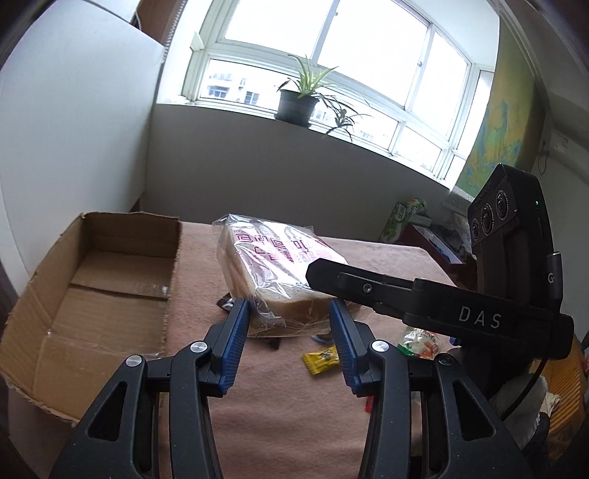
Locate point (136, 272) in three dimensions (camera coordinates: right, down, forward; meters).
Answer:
(-0.202, 0.036, 0.247)

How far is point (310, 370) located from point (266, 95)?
60.26 inches

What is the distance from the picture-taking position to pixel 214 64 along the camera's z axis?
1030 millimetres

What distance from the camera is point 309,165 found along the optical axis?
2.663 ft

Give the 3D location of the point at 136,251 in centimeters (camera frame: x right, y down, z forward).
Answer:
(-21.9, 0.9, 26.8)

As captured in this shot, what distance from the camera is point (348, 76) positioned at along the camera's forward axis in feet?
4.139

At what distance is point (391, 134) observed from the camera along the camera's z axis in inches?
62.73

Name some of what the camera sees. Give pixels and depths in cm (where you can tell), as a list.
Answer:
- open cardboard box (92,287)
- table (279,397): 18.1 cm

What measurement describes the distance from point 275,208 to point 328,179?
0.238m

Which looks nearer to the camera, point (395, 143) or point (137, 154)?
point (137, 154)

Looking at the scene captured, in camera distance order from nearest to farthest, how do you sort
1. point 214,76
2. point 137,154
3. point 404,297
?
point 404,297 < point 137,154 < point 214,76

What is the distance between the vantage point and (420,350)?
264 millimetres

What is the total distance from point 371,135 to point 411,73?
72.8cm

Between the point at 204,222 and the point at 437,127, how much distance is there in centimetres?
215.1

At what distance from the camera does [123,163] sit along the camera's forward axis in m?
0.450

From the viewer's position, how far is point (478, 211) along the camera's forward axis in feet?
0.367

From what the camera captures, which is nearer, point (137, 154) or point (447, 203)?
point (137, 154)

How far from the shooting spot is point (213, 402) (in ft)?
0.519
